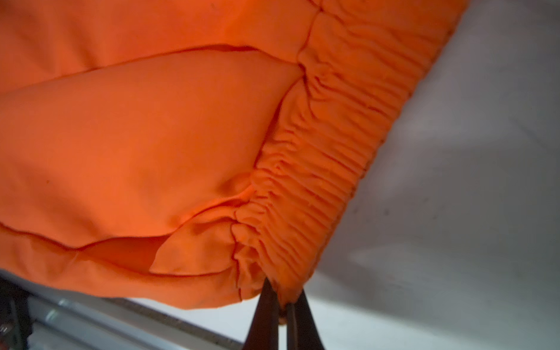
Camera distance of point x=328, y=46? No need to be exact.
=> 67 mm
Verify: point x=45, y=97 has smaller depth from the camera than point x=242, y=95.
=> nope
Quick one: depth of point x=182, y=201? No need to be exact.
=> 94 mm
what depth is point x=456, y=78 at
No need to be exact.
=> 78 mm
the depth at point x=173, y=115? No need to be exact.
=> 85 mm
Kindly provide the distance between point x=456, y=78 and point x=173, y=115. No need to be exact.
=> 115 mm
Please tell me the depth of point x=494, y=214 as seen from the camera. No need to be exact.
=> 82 mm
